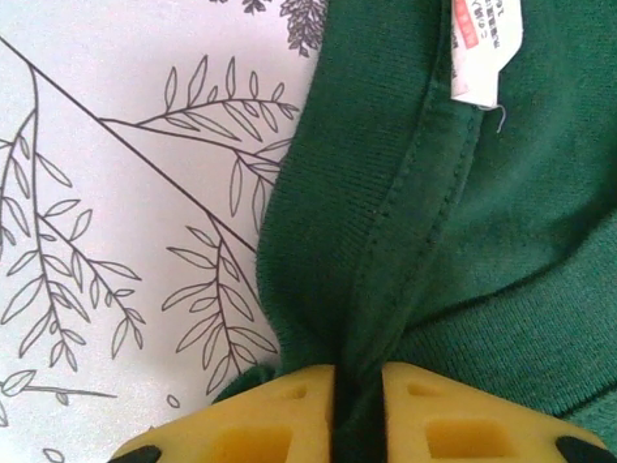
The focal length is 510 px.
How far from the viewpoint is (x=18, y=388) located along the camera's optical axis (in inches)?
3.75

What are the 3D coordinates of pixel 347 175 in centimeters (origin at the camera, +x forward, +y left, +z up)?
(9.1, -0.7, 1.0)

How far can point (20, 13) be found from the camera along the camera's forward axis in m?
0.086

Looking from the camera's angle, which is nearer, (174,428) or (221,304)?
(174,428)

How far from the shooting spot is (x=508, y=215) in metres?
0.095

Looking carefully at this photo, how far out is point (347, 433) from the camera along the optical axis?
0.088m

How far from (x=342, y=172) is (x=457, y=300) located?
3.2 centimetres

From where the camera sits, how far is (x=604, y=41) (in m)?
0.093

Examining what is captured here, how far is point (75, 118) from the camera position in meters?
0.089

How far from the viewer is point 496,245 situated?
0.095m

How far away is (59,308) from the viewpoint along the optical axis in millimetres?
94

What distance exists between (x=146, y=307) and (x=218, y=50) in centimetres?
4.8

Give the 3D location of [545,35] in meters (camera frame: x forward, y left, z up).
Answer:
(0.091, -0.045, 0.037)

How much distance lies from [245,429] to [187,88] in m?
0.057

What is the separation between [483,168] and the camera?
91 mm

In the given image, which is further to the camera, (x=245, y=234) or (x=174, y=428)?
(x=245, y=234)

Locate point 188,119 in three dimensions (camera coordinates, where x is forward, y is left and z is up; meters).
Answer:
(0.090, 0.021, 0.020)

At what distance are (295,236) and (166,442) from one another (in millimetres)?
40

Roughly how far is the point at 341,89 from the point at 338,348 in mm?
48

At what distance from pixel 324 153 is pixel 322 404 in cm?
4.3
